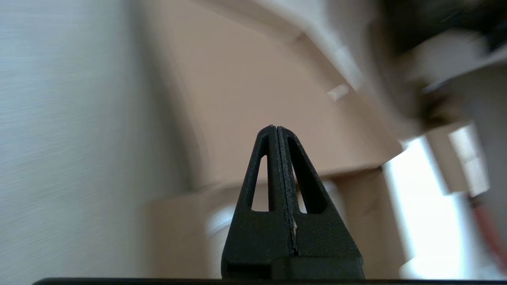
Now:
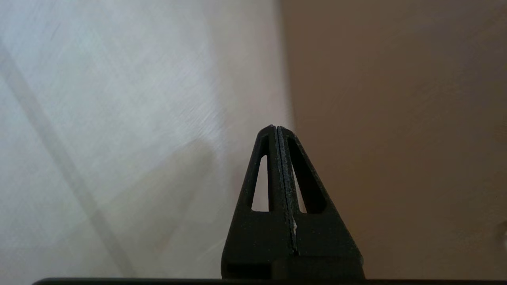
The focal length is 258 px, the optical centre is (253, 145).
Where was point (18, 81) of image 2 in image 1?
out of view
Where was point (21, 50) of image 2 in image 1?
out of view
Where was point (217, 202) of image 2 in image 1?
out of view
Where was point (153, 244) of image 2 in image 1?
out of view
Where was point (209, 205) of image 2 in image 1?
out of view
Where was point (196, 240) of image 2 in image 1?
out of view
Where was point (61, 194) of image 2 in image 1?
out of view
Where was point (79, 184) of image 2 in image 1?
out of view
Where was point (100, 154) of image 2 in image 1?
out of view
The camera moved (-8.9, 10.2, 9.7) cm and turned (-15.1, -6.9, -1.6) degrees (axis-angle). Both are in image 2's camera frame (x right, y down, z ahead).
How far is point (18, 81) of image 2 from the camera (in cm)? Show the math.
Match in image 1: out of view, so can't triangulate
Estimated depth ≈ 13.1 cm
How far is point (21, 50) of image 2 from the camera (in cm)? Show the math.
Match in image 1: out of view, so can't triangulate
Estimated depth ≈ 13.2 cm
